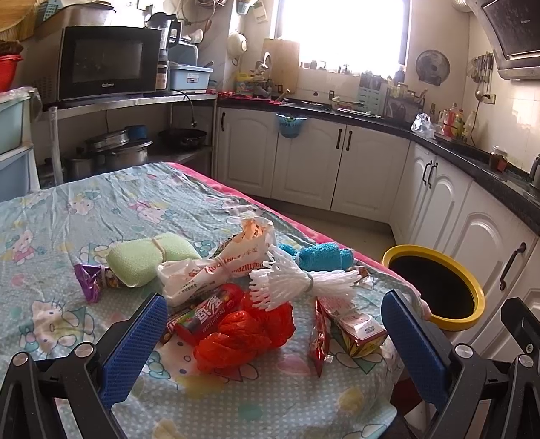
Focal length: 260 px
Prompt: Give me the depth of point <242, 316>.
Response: Looks like 236 millimetres.

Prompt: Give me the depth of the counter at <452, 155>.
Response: Looks like 782 millimetres.

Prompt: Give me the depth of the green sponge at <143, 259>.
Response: Looks like 311 millimetres.

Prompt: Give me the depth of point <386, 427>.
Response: Looks like 194 millimetres.

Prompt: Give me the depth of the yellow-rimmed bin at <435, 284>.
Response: Looks like 569 millimetres.

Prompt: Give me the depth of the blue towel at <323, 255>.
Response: Looks like 363 millimetres.

